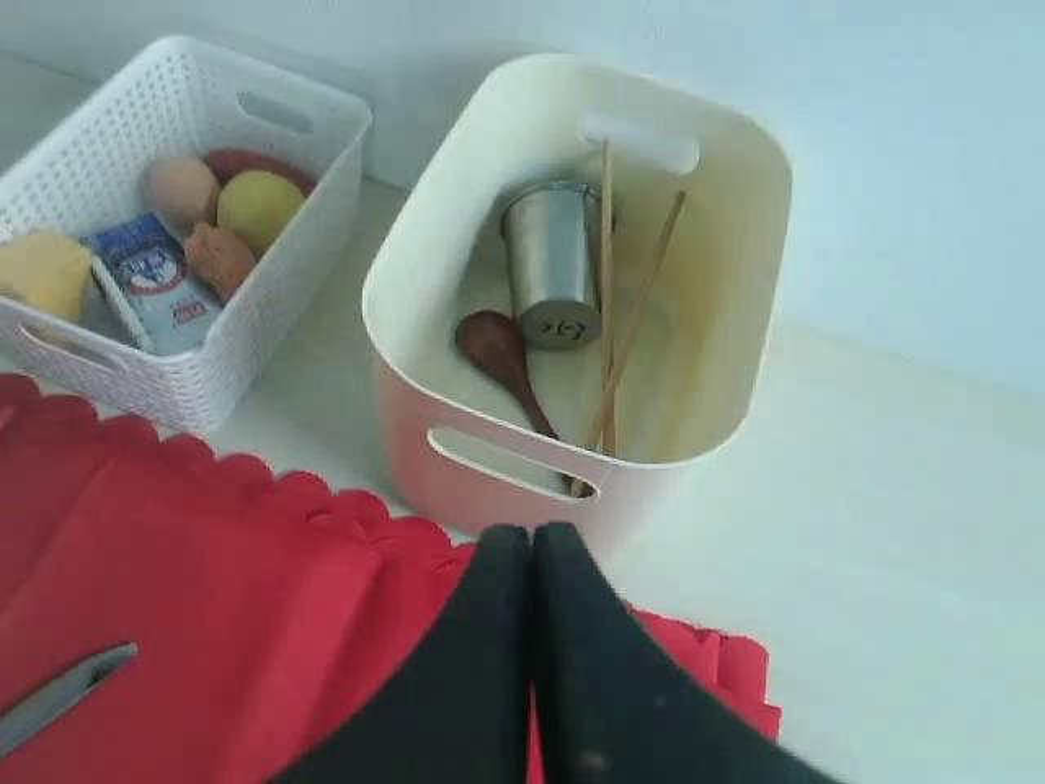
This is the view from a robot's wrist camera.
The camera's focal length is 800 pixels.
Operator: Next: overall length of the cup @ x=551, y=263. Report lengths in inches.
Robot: 4.1 inches
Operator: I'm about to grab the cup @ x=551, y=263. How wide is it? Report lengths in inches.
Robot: 2.2 inches
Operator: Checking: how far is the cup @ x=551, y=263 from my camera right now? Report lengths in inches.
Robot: 18.9 inches
